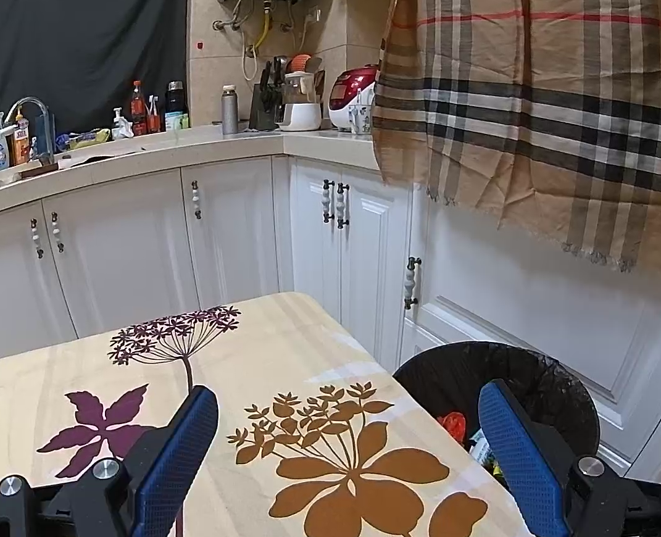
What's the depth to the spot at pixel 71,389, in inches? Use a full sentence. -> Along the camera's viewing axis, the spot at pixel 71,389 is 12.7 in out.
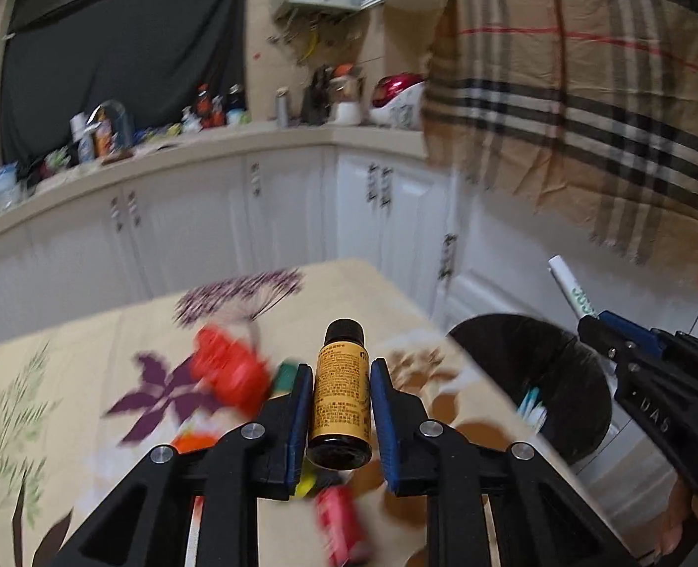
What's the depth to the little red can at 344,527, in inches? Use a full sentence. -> Along the camera's viewing axis, the little red can at 344,527 is 5.1 in out.
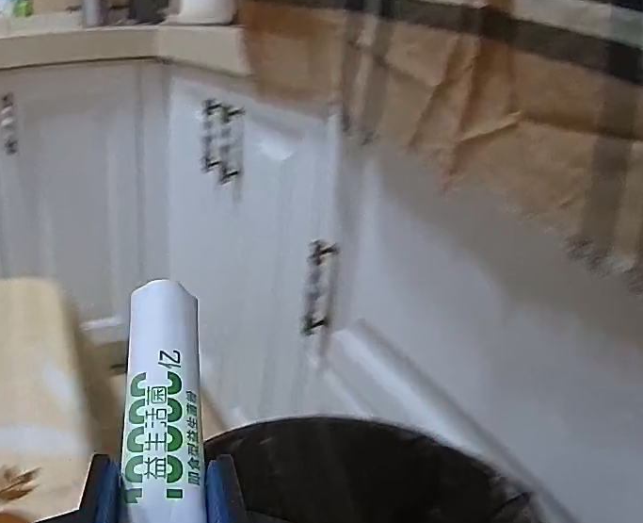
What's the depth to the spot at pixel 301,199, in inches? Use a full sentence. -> Along the camera's viewing axis, the spot at pixel 301,199 is 28.7 in out.
